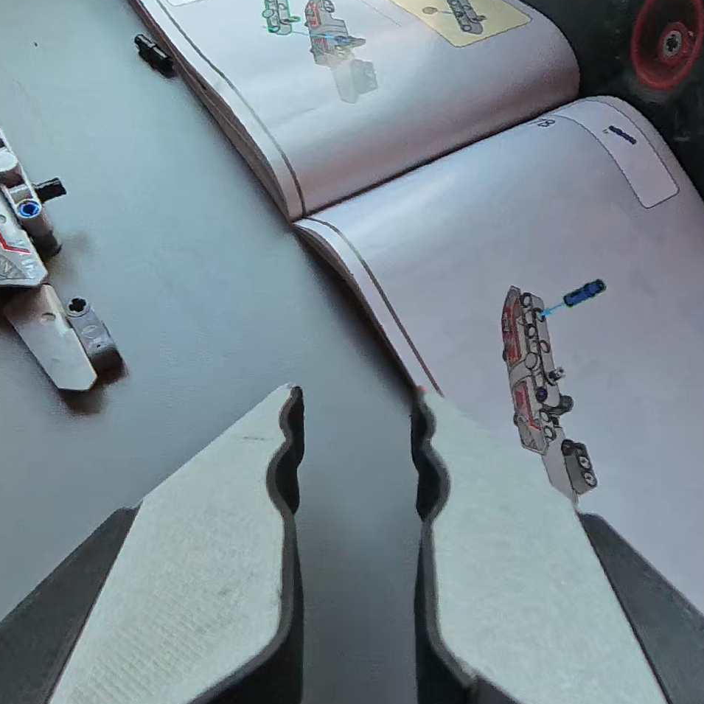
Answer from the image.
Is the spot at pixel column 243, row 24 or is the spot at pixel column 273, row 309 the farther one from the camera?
Ranking the spot at pixel column 243, row 24 and the spot at pixel column 273, row 309 by depth, the farther comes out as the spot at pixel column 243, row 24.

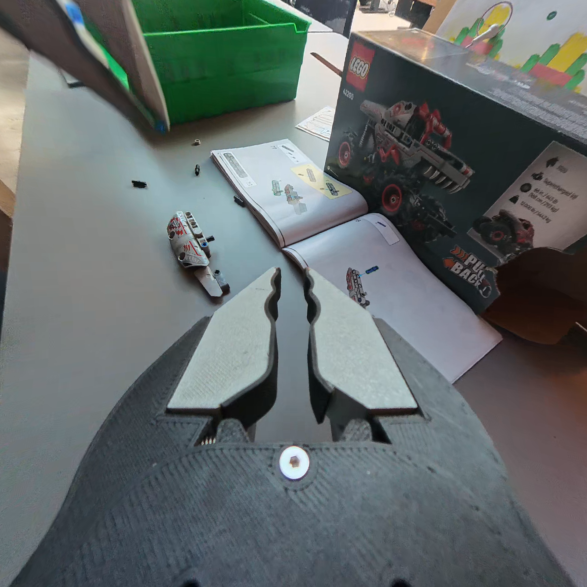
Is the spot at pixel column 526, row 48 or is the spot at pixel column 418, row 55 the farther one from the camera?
Ranking the spot at pixel column 526, row 48 and the spot at pixel column 418, row 55 by depth, the farther comes out as the spot at pixel column 526, row 48.

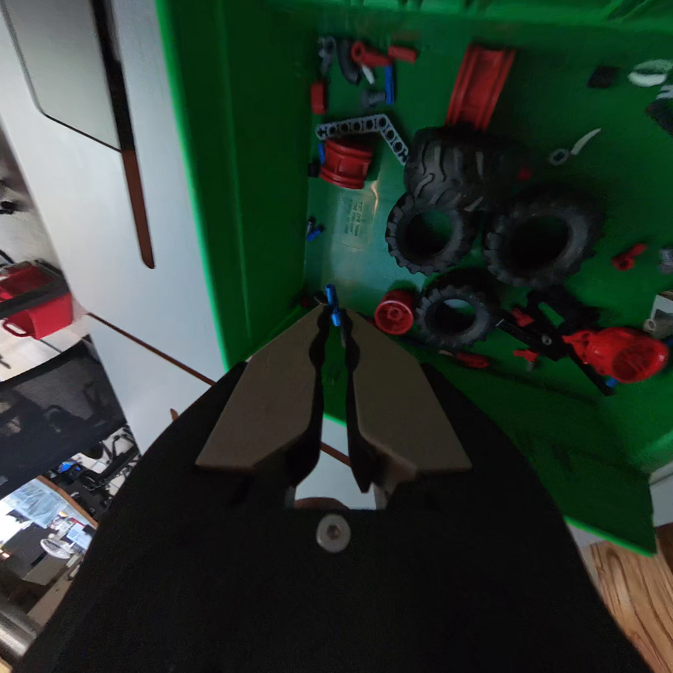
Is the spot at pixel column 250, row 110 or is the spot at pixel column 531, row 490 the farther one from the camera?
Ranking the spot at pixel column 250, row 110 and the spot at pixel column 531, row 490 by depth, the farther comes out as the spot at pixel column 250, row 110.

